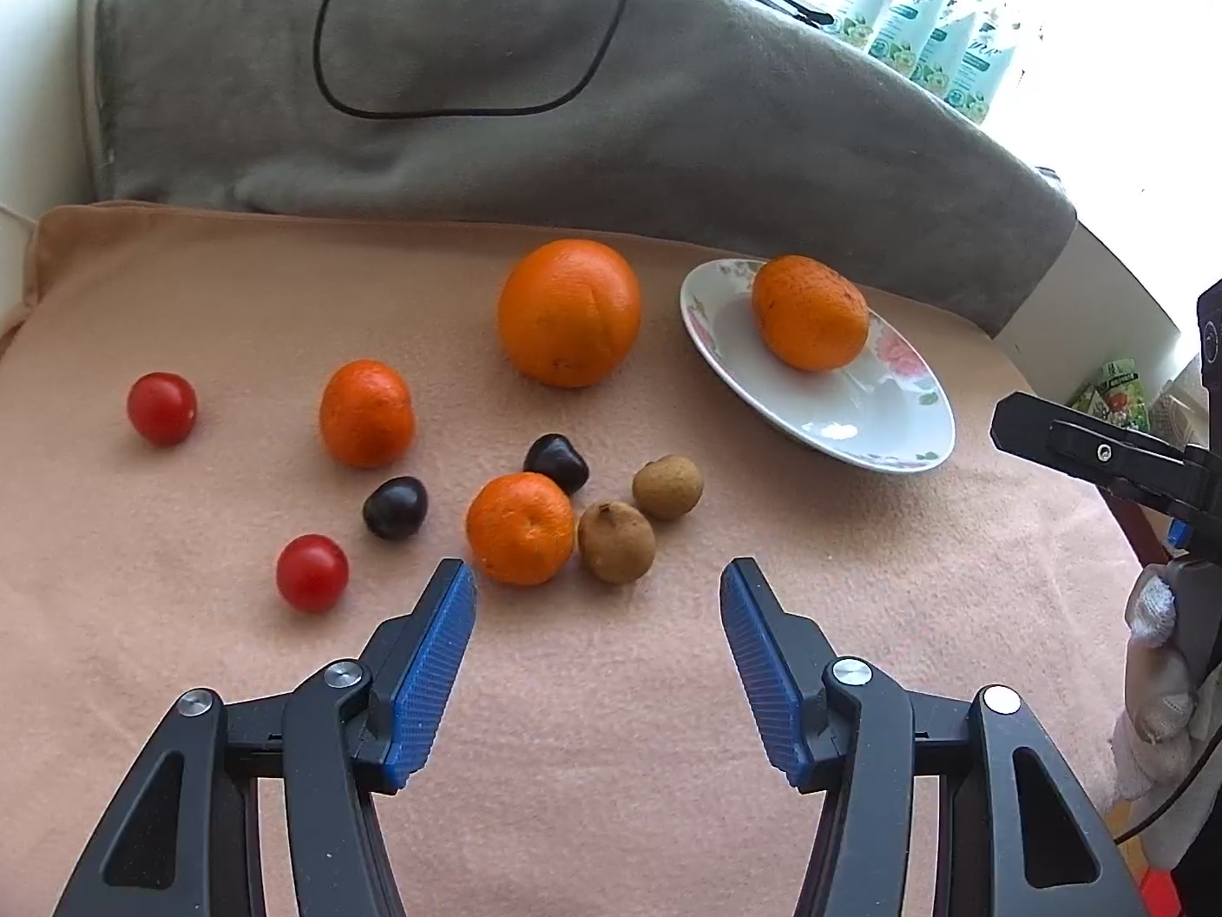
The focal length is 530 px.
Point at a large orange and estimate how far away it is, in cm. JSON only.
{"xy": [569, 302], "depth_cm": 21.2}
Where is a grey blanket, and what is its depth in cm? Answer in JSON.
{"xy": [729, 126], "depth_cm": 27.4}
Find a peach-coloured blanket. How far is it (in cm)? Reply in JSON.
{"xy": [599, 820], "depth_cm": 12.6}
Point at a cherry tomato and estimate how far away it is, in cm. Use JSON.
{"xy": [314, 569], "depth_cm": 14.3}
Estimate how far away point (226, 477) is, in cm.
17.0
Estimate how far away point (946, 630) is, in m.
0.198
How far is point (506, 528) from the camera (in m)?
0.161
